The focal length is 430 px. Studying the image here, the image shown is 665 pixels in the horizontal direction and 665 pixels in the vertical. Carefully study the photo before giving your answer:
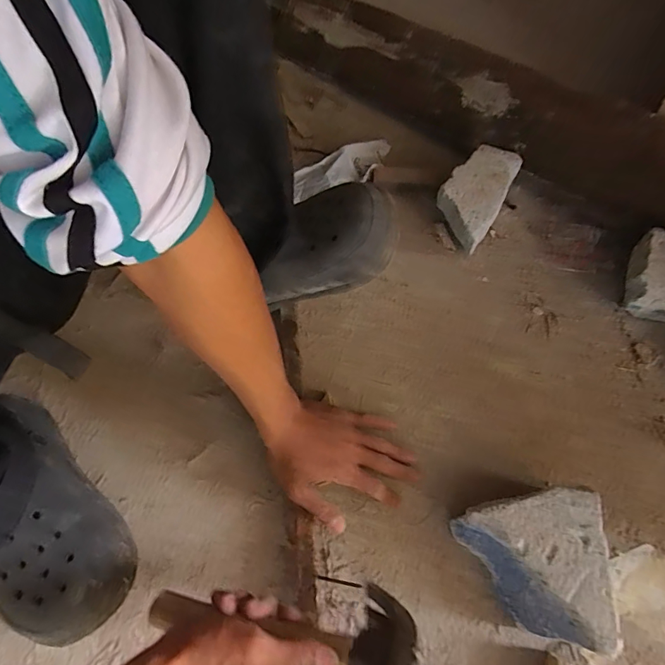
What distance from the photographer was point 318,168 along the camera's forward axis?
64.8cm

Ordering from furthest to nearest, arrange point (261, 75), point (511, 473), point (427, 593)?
1. point (511, 473)
2. point (427, 593)
3. point (261, 75)

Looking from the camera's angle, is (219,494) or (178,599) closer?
(178,599)

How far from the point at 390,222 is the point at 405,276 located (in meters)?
0.196

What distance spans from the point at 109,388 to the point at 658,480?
65.2cm

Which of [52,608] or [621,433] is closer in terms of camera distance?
[52,608]

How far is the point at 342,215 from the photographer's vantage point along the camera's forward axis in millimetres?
412

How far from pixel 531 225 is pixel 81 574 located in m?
0.685

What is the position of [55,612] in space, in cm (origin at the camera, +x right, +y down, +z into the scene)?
(-24.0, 24.3, 37.0)

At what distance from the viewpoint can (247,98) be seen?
0.276 meters

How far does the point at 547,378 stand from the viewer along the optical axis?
53.4 centimetres

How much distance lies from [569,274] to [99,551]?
640mm

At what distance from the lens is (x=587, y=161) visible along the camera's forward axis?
60.1cm

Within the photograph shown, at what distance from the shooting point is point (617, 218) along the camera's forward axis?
0.590 m

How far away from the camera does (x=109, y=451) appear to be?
0.497m

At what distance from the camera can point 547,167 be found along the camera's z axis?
61.8cm

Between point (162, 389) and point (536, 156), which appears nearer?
point (162, 389)

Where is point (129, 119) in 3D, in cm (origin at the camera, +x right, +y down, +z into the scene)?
(-8.6, -9.1, 18.1)

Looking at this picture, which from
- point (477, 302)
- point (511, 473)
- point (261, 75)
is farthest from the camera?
point (477, 302)

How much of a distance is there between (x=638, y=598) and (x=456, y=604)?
18.3 cm

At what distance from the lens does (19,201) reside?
16.7cm

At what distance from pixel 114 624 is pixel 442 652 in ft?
1.060

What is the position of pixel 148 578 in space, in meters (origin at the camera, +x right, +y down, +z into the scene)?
(-0.189, 0.253, 0.441)
